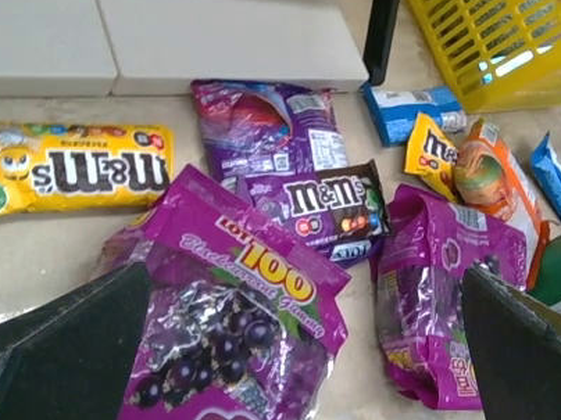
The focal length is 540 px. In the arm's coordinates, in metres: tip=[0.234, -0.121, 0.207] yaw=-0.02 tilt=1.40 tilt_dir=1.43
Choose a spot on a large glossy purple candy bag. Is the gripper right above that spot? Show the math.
Large glossy purple candy bag: pixel (442, 239)
Going straight down, the gripper lands at: (146, 356)
Offset right in the image: about 0.216 m
Offset up in the image: about 0.118 m
Image right, in the arm's axes = (cos(yaw), sin(yaw)) = (cos(-0.02), sin(-0.02)) = (1.000, -0.020)
Image up, in the arm's axes = (-sin(yaw), cos(yaw)) = (0.020, 1.000)
Move = offset right * image right + offset up * image up = 0.216 * (1.000, -0.020) + 0.118 * (0.020, 1.000) = (0.218, 0.114) m
Goal = tip + move = (0.234, -0.121) + (0.218, 0.114) = (0.452, -0.007) m
Distance to move = sqrt(0.218^2 + 0.114^2) = 0.246 m
Lined up (within 0.02 m)? 0.246 >= 0.02, so no
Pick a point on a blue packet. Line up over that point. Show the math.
Blue packet: pixel (393, 110)
Going straight down, the gripper lands at: (146, 356)
Offset right in the image: about 0.209 m
Offset up in the image: about 0.263 m
Image right, in the arm's axes = (cos(yaw), sin(yaw)) = (cos(-0.02), sin(-0.02)) = (1.000, -0.020)
Image up, in the arm's axes = (-sin(yaw), cos(yaw)) = (0.020, 1.000)
Move = offset right * image right + offset up * image up = 0.209 * (1.000, -0.020) + 0.263 * (0.020, 1.000) = (0.214, 0.259) m
Goal = tip + move = (0.234, -0.121) + (0.214, 0.259) = (0.448, 0.138) m
Distance to move = sqrt(0.214^2 + 0.259^2) = 0.336 m
Lined up to begin with (within 0.02 m)? 0.336 >= 0.02, so no
